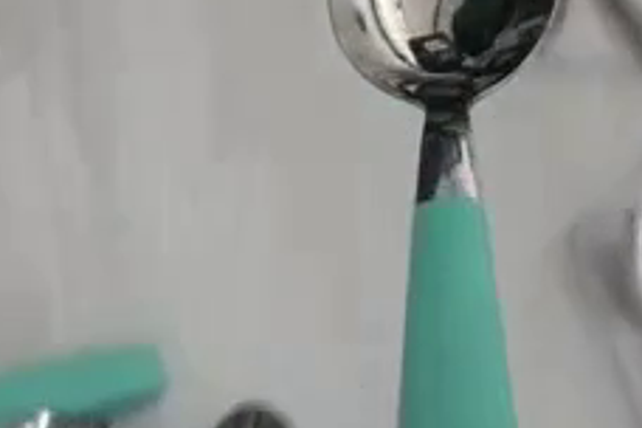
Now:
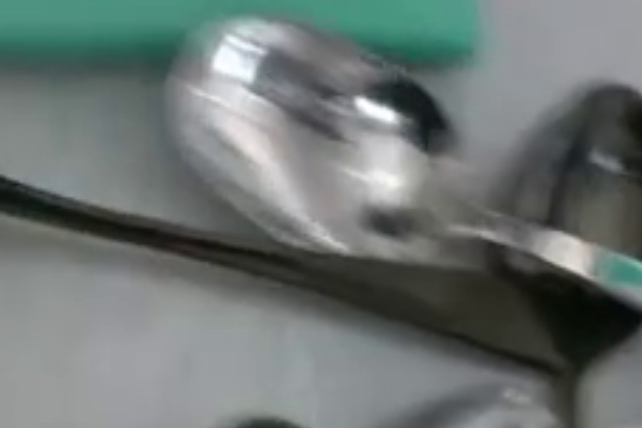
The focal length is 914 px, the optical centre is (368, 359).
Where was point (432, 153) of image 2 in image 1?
out of view
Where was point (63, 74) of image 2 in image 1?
out of view
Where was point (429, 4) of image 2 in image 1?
[126, 374]
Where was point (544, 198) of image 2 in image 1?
out of view
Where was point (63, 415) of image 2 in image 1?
out of view
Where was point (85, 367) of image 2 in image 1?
out of view
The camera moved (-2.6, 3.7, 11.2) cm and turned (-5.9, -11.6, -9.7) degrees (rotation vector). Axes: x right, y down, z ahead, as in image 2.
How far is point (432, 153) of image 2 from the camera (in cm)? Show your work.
In image 1: out of view, so can't triangulate
Depth ≈ 16.8 cm
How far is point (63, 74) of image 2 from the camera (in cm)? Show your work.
In image 1: out of view, so can't triangulate
Depth ≈ 16.8 cm
